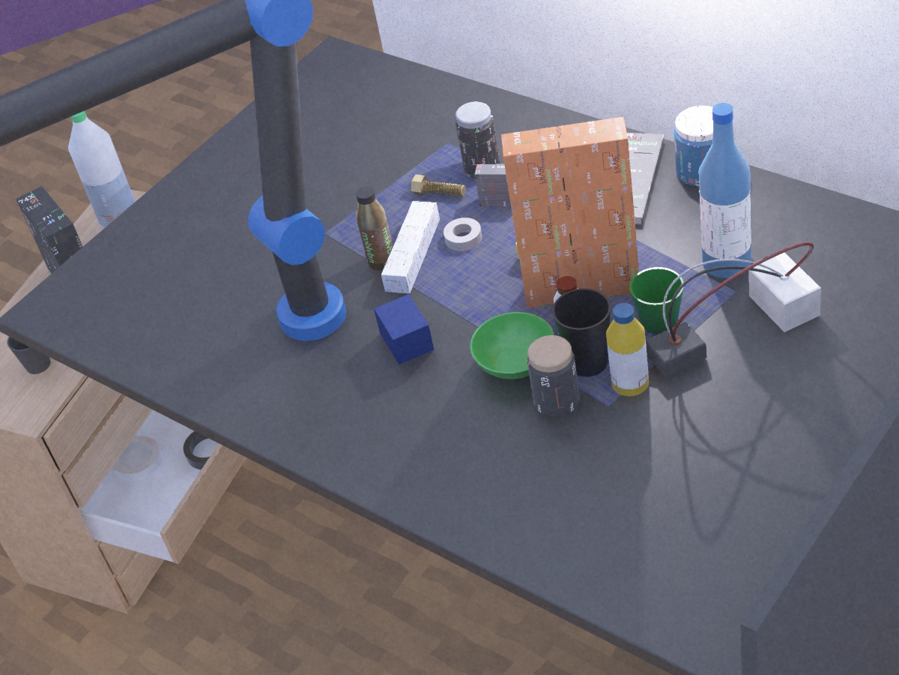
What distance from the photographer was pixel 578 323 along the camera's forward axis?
7.463 ft

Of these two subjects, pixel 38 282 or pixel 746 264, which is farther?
pixel 38 282

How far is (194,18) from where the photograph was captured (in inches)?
81.35

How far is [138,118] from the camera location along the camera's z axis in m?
4.558

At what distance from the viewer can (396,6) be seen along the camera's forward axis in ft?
10.116

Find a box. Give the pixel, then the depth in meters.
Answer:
(492, 185), 2.542 meters

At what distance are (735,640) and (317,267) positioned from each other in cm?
87.5

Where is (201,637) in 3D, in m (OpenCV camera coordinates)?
(-0.524, 0.633, 3.185)

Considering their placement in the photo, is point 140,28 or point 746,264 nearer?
point 746,264

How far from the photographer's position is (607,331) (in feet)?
7.146

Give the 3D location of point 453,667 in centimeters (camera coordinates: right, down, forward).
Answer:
(0.8, 66.4, 304.1)

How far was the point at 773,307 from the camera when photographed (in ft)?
7.440

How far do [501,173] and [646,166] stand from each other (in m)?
0.253

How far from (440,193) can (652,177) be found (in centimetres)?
36.4

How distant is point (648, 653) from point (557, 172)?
70.4 centimetres

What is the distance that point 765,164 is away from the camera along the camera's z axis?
275.1 centimetres

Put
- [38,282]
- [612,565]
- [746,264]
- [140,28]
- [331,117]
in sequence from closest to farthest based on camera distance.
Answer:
[612,565] < [746,264] < [331,117] < [38,282] < [140,28]

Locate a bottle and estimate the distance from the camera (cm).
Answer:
(627,352), 216.2 cm

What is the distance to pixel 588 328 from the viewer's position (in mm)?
2179
